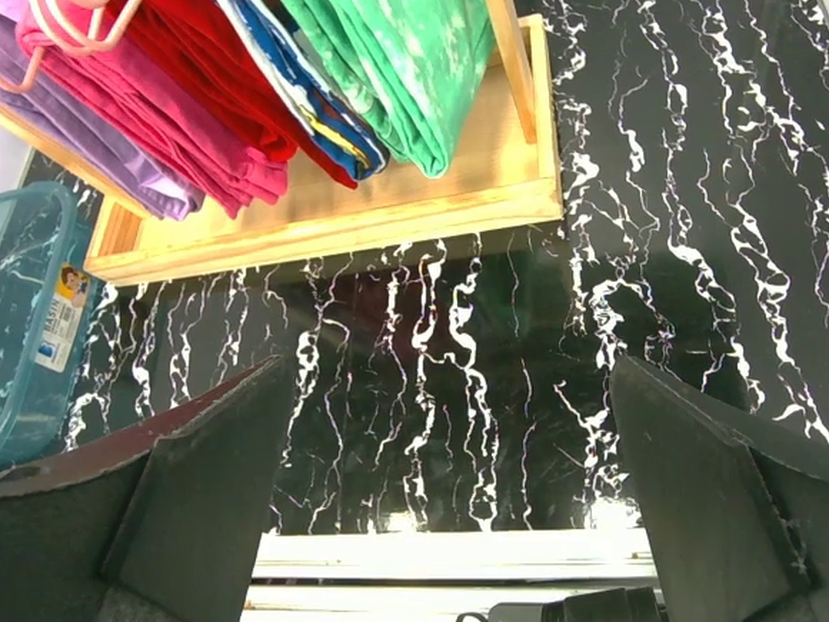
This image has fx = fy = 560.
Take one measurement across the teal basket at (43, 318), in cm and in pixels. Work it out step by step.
Physical size ≈ 32.7 cm
Edge pixels: (47, 182), (47, 445)
Apparent size = 445 - 182 = 263 px
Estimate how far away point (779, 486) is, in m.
0.07
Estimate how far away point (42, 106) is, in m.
0.41
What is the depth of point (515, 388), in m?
0.51
